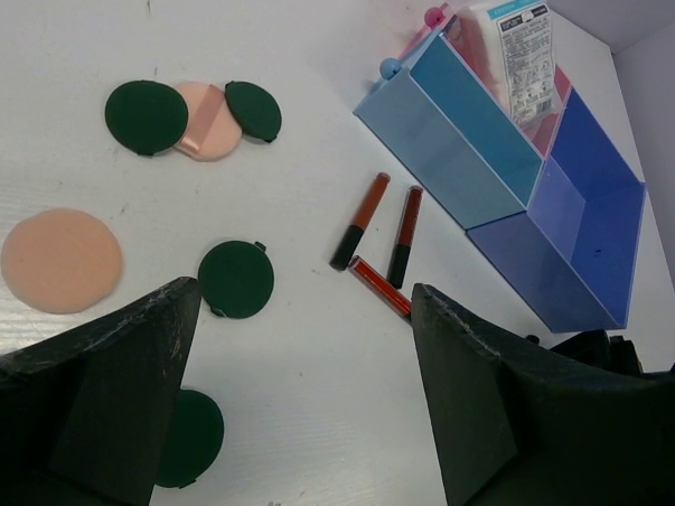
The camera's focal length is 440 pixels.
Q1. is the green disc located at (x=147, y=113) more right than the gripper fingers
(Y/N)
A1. N

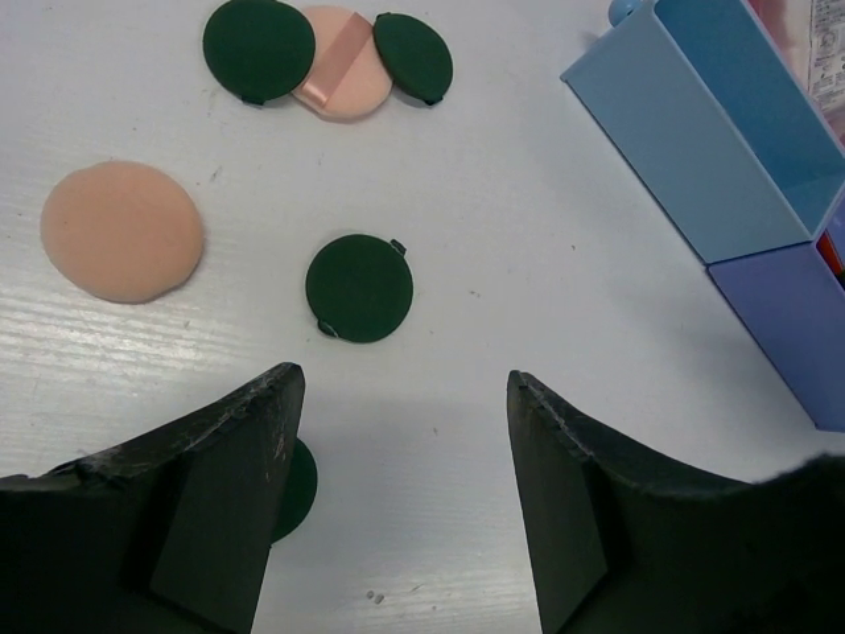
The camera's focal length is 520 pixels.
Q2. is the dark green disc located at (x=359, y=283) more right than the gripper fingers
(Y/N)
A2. N

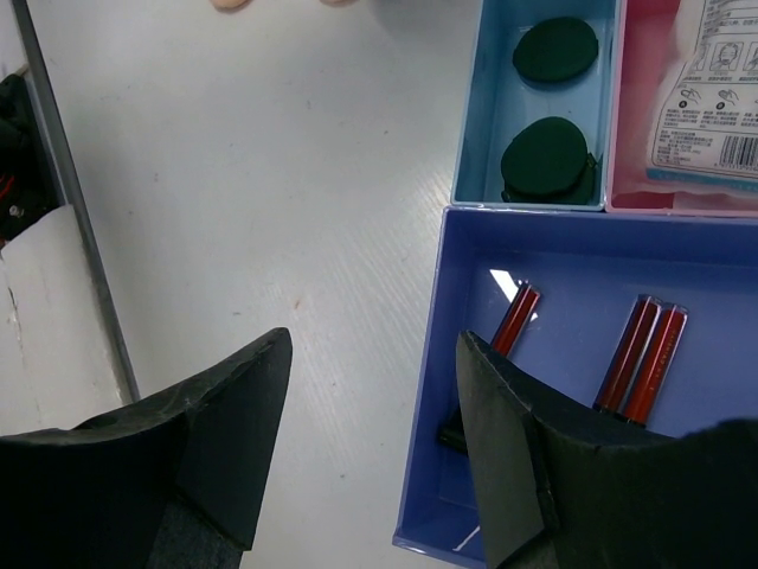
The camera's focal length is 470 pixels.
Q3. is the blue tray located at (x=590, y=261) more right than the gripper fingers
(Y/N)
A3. Y

